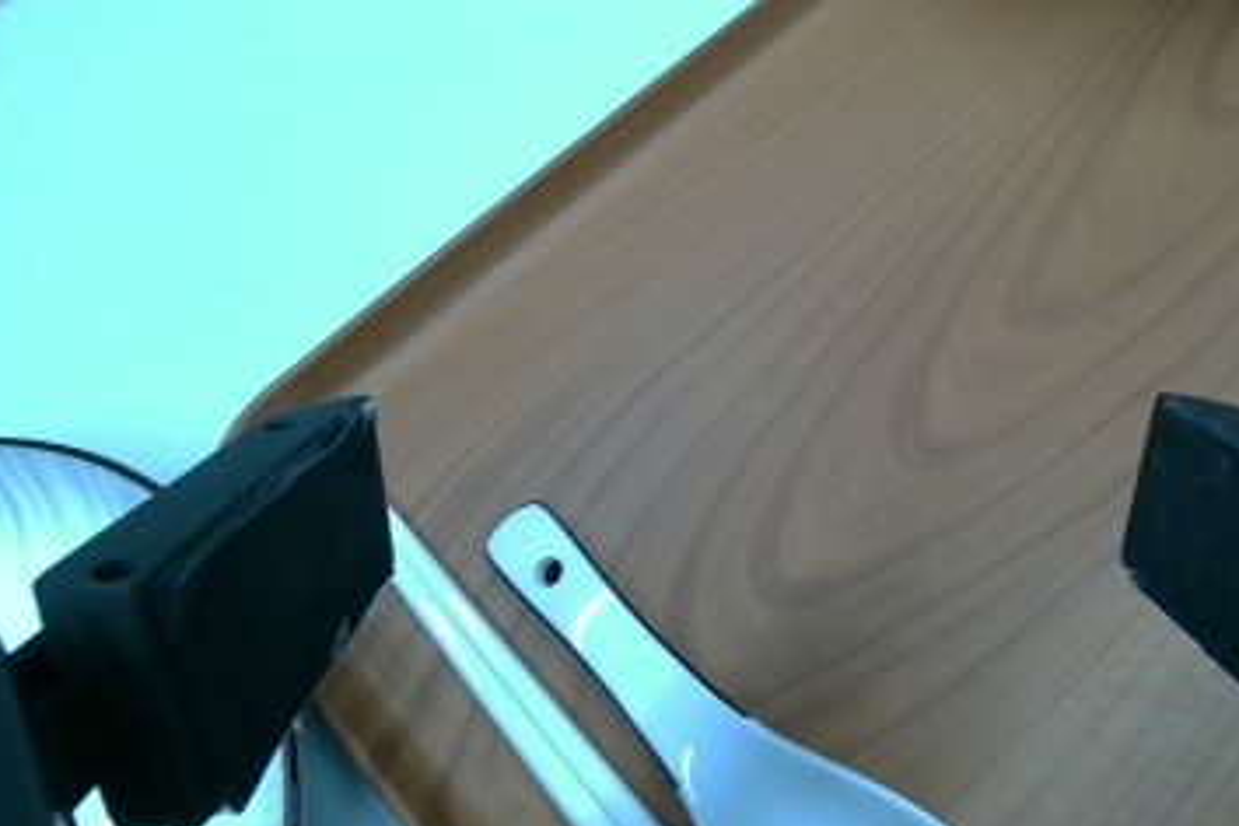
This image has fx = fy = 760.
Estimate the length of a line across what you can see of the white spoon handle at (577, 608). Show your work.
Actual size ≈ 6.5 cm
Endpoints: (499, 525), (705, 744)
Size in pixels = sqrt((705 - 499)^2 + (744 - 525)^2) = 301 px
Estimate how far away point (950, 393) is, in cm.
18.1
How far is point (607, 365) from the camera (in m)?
0.19
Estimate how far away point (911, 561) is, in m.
0.17
